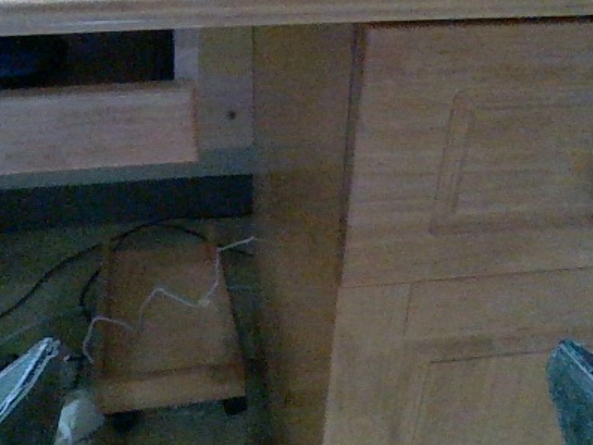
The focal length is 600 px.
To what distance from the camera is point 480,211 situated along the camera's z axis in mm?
439

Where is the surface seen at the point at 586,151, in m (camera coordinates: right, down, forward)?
(0.200, -0.049, 0.427)

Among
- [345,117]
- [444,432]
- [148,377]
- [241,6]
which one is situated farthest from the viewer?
[148,377]

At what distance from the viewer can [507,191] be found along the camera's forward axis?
433 millimetres

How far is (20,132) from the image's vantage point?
1.088 ft

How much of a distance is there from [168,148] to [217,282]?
0.771m

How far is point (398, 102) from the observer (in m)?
0.381

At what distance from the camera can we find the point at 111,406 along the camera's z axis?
88.7 cm

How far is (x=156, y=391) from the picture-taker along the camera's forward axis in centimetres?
89.1

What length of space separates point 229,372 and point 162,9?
2.293ft

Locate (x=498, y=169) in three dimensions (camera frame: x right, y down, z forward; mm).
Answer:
(138, -37, 421)

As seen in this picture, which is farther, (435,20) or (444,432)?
(444,432)

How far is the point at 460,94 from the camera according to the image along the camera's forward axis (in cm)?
38.5

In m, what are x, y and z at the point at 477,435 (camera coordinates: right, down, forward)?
(0.174, 0.206, 0.584)

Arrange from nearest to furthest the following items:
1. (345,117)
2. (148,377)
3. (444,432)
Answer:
(345,117), (444,432), (148,377)

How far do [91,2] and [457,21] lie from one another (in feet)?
0.688

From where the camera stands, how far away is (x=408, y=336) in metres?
0.498

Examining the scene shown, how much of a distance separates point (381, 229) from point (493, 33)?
5.81 inches

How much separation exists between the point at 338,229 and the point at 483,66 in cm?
15.0

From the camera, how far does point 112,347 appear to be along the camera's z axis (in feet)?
3.101

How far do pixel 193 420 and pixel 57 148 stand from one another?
71.6 cm

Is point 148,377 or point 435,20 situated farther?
point 148,377
